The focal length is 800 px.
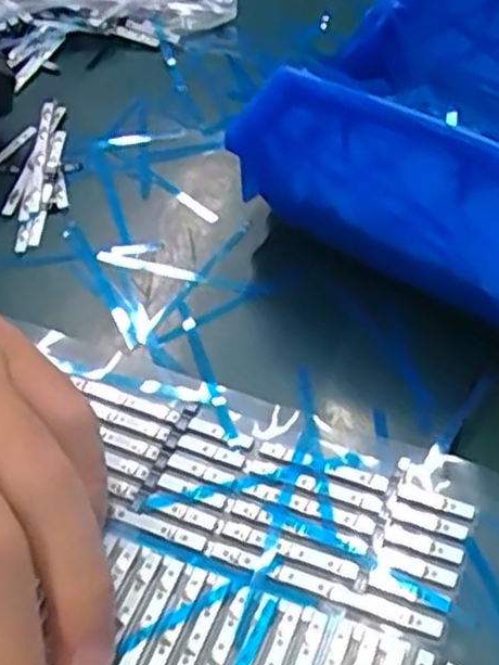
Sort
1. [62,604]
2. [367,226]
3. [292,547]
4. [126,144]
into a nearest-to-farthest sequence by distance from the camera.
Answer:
[62,604], [292,547], [367,226], [126,144]

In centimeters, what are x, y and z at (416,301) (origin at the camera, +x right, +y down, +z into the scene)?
(5.4, -1.0, 25.9)

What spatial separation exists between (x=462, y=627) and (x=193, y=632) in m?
0.065

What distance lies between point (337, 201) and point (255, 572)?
0.118 metres

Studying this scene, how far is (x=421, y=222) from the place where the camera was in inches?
9.41

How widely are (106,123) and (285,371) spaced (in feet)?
0.466

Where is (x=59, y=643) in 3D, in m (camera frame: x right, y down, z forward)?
(-0.043, 0.071, 0.183)

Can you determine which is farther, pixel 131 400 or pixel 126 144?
pixel 126 144

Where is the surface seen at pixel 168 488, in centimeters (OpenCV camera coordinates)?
(-2.2, 4.3, 22.2)

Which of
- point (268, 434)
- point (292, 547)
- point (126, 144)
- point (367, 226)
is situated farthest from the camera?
point (126, 144)

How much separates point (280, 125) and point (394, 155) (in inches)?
1.55

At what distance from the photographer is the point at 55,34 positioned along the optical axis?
1.170ft

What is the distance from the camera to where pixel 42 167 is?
30.5cm

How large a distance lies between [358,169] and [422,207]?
0.022m

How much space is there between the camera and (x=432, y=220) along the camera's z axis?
0.773ft

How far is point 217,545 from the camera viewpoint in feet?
0.693

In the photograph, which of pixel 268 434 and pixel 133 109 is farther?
pixel 133 109

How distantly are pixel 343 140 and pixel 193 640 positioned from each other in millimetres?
142

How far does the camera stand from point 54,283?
27.2 centimetres

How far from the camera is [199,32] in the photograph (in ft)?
1.176

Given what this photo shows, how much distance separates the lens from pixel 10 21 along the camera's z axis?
35.1 centimetres

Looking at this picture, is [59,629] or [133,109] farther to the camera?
[133,109]

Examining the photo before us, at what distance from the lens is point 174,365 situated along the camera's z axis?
0.251m
